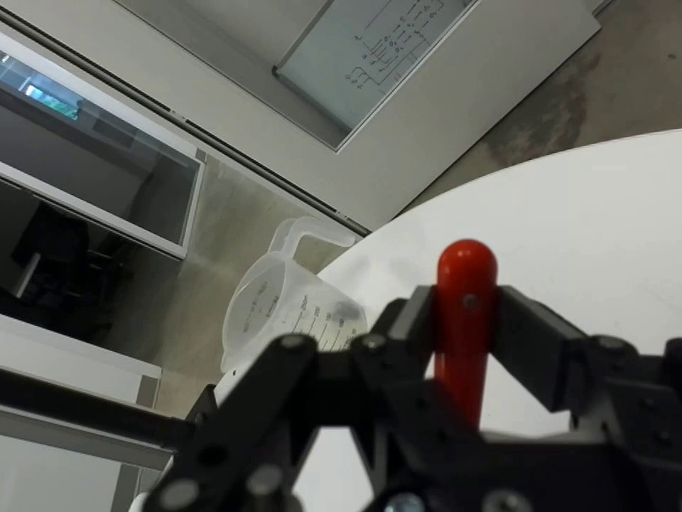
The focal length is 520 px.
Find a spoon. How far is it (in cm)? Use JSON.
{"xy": [467, 267], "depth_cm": 15.0}
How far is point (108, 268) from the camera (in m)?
3.842
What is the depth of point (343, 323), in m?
0.393
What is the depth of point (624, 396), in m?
0.093
